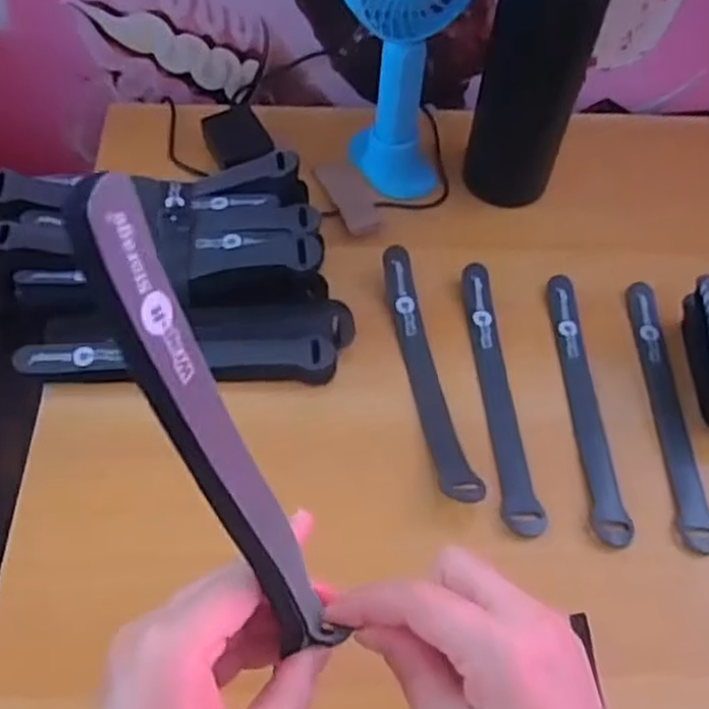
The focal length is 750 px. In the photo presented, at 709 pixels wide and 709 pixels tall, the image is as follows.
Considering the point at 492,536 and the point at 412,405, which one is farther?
the point at 412,405

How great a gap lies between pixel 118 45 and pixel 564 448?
1.741 feet

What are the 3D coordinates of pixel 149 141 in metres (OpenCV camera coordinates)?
(-0.180, -0.187, 0.655)

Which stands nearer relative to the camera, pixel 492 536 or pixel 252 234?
pixel 492 536

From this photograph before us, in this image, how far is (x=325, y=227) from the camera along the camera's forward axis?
582 mm

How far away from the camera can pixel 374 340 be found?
524mm

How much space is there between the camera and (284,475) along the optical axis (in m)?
0.491

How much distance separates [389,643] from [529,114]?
0.406 metres

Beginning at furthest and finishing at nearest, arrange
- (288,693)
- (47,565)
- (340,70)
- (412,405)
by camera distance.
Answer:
(340,70) > (412,405) > (47,565) > (288,693)

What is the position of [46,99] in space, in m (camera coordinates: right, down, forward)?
(-0.296, -0.245, 0.717)

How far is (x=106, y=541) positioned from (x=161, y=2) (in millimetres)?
462

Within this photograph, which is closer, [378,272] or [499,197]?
[378,272]

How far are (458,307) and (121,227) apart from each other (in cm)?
36.1

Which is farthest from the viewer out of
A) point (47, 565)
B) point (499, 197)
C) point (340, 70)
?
point (340, 70)

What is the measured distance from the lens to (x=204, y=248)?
0.516m

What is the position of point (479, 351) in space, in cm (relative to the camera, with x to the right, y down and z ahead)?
(8.7, -0.2, 52.2)

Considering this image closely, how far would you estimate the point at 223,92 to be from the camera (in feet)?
2.323

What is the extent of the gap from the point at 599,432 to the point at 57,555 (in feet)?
1.119

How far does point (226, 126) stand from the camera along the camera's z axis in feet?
2.088

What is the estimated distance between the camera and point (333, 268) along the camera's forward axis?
0.548 m

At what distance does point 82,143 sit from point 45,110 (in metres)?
0.043

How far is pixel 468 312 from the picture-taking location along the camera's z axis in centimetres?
54.2

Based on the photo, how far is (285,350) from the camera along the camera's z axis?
0.493 m
